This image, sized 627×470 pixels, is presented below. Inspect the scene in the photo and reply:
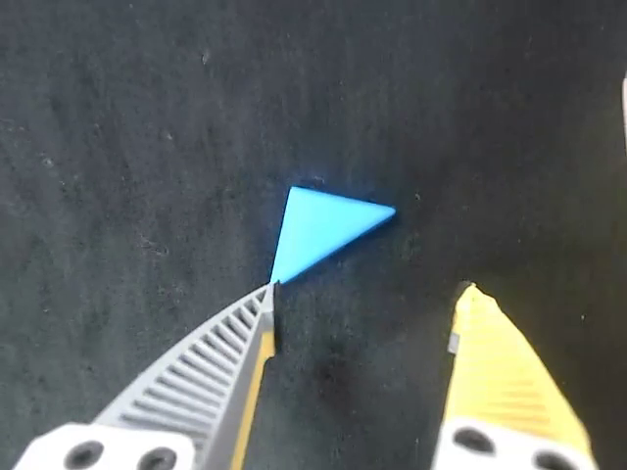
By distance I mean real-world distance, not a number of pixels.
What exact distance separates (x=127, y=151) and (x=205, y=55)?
0.132 feet

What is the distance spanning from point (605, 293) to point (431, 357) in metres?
0.06

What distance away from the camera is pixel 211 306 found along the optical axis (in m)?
0.15

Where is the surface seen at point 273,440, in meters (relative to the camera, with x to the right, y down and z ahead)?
(-0.011, 0.076, 0.162)

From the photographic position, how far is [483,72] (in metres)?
0.14

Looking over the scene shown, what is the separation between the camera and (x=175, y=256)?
0.15 metres

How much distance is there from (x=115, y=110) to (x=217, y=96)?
3.4cm

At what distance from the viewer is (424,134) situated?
0.14 metres

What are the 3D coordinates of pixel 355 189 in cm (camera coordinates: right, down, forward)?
(1.7, -1.3, 14.8)

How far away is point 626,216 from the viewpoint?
14.7 centimetres

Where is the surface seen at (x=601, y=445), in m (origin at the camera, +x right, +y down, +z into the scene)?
(0.107, 0.078, 0.159)

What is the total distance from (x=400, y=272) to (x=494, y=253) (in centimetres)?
3.2

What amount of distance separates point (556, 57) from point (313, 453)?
0.16m

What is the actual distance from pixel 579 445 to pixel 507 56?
0.11 metres

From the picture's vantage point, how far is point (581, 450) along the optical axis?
2.87 inches

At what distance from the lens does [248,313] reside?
0.11 metres

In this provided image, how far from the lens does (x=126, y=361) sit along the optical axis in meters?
0.16

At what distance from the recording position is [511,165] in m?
0.15
